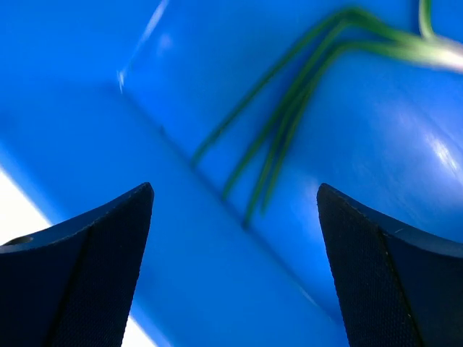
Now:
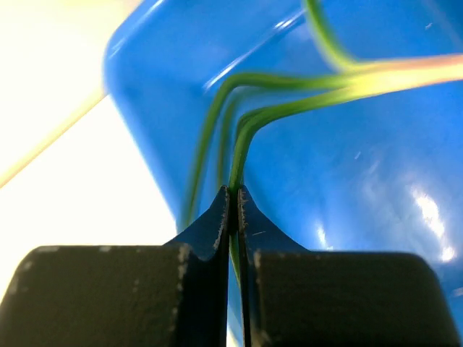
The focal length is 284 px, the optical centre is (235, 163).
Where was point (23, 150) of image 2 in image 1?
out of view
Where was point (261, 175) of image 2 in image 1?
[209, 182]
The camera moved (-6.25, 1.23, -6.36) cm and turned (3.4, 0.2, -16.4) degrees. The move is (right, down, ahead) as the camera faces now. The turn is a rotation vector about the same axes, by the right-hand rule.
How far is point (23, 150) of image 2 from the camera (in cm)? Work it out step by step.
In image 1: out of view, so can't triangulate
Depth ~ 42.1 cm
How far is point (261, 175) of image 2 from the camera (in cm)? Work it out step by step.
In image 1: (209, 182)
Lens distortion: small
With the camera's turn undone = (209, 182) rotated by (-3.4, -0.2, 16.4) degrees = (201, 190)
Shift in x = 201 - 261 = -60 px
Pixels from centre = 201 - 235 = -34 px
Depth = (focal length * move right - pixels from centre * move ahead) / shift = (284 * (-6.25) - (-34) * (-6.36)) / (-60) = (-1775 - 216.24) / (-60) = -1991.24 / (-60) = 33.2 cm
